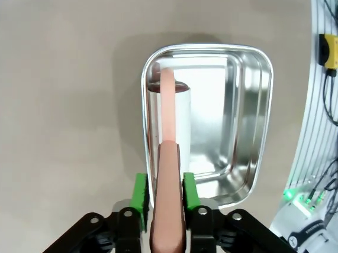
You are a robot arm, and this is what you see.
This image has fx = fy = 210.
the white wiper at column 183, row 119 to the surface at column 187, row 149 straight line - 3.5 cm
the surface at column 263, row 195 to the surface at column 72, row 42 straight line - 36.3 cm
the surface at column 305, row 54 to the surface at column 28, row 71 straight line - 35.5 cm
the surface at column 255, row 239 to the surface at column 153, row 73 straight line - 18.0 cm
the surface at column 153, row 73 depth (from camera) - 21.7 cm
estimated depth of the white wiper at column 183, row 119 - 20.0 cm
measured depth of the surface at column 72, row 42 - 19.6 cm
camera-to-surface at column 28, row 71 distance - 19.6 cm
